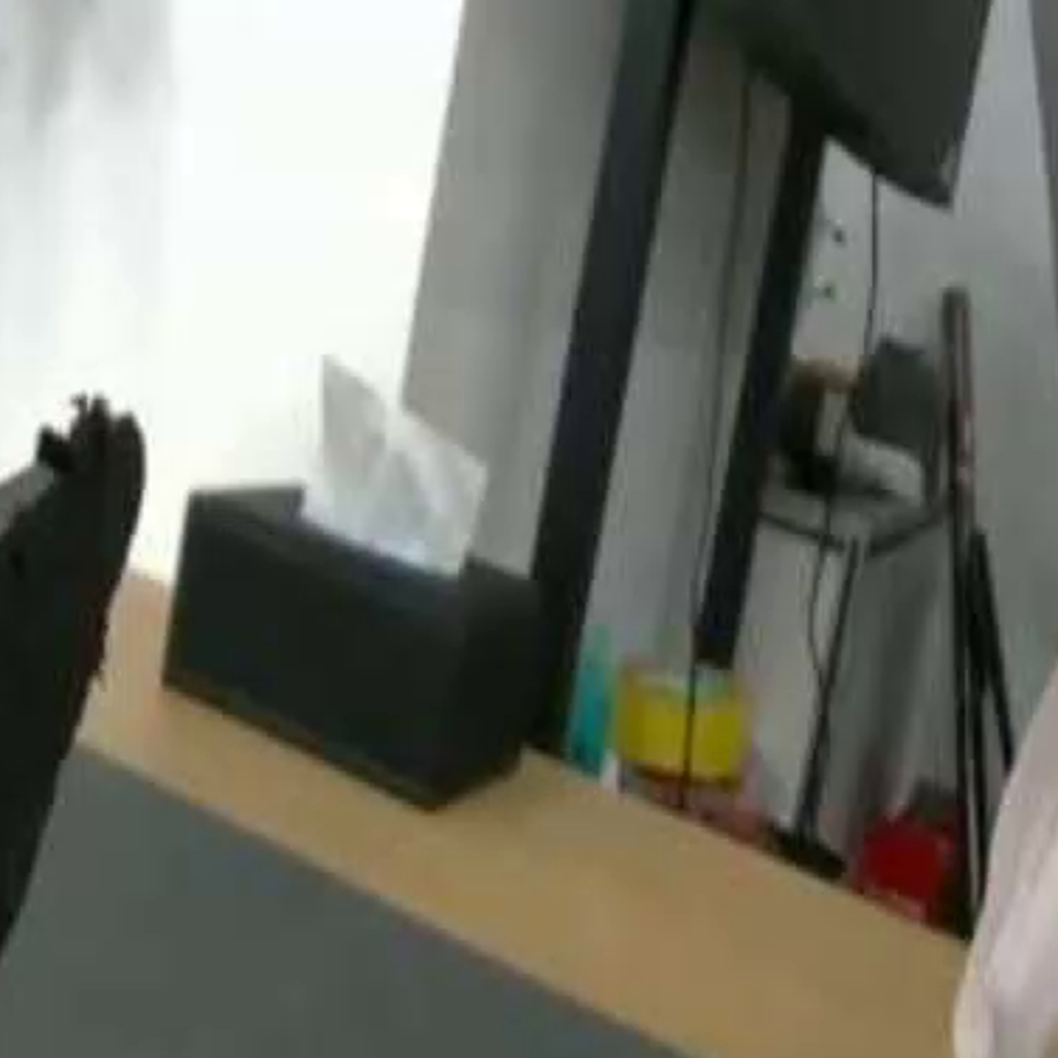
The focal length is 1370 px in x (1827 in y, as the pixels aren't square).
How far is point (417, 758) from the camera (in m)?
0.79
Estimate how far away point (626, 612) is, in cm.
134.4
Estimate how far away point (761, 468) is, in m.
1.61
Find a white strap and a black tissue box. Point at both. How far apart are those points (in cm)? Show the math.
White strap: pixel (1031, 983), depth: about 28.8 cm
Black tissue box: pixel (384, 668), depth: about 79.8 cm
Difference across the image: about 21.9 cm
Depth difference = 79.8 - 28.8 = 51.0 cm
Distance = sqrt(difference across the image^2 + depth difference^2) = sqrt(21.9^2 + 51.0^2) = 55.5 cm
